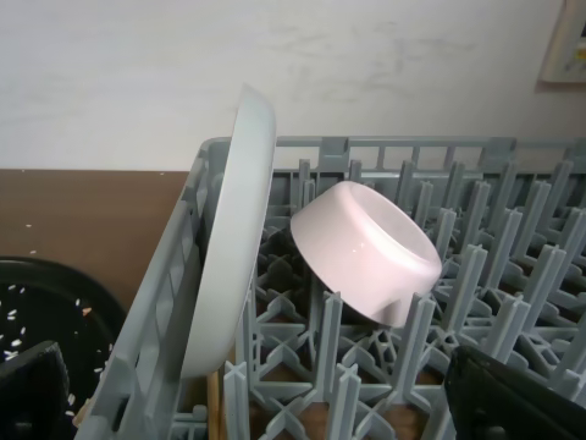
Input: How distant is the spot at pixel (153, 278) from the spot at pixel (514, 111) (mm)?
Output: 580
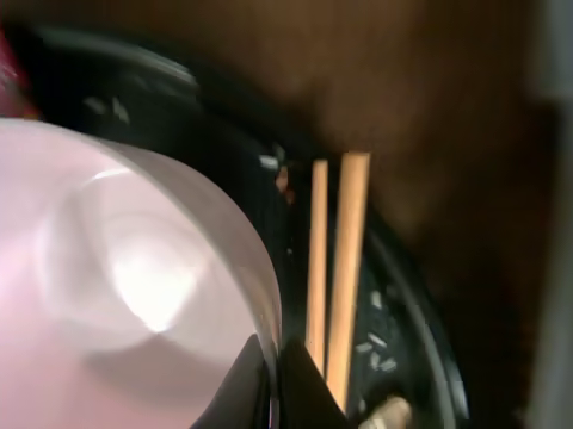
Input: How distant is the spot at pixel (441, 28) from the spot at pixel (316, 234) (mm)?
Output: 84
